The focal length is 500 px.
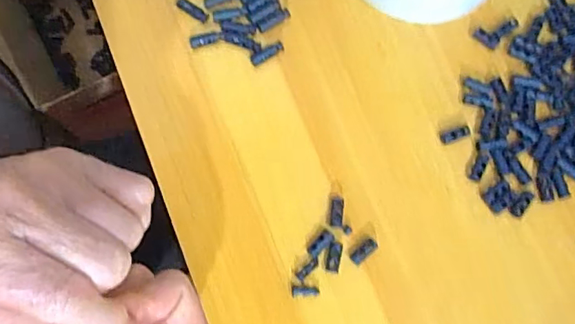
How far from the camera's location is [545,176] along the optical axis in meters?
0.318

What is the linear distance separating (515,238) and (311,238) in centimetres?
12.8

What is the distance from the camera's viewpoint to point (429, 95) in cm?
33.3

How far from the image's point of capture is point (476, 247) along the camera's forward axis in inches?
12.25

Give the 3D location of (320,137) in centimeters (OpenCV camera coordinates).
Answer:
(2.1, -1.6, 32.4)

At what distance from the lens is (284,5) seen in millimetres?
338

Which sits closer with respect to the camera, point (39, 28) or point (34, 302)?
point (34, 302)

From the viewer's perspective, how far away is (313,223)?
309 mm

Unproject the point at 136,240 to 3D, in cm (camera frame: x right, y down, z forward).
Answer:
(-6.3, 3.3, 20.7)

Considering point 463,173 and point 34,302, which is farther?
point 463,173

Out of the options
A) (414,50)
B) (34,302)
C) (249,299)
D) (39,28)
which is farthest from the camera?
(39,28)

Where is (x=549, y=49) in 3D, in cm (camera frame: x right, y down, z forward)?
(17.8, -7.6, 33.7)

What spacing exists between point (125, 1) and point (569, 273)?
341 millimetres

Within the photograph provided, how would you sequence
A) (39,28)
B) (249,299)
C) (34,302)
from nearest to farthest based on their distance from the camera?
1. (34,302)
2. (249,299)
3. (39,28)

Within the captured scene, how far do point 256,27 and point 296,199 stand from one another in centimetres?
11.8

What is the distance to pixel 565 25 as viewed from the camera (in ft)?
1.120

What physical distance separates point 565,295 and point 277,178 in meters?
0.193

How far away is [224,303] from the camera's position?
295 millimetres

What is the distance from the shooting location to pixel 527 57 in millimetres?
335

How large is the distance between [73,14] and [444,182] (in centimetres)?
74.1

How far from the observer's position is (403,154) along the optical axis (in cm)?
32.4

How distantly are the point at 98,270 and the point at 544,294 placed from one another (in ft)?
0.867

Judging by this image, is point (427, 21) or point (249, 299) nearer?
point (249, 299)
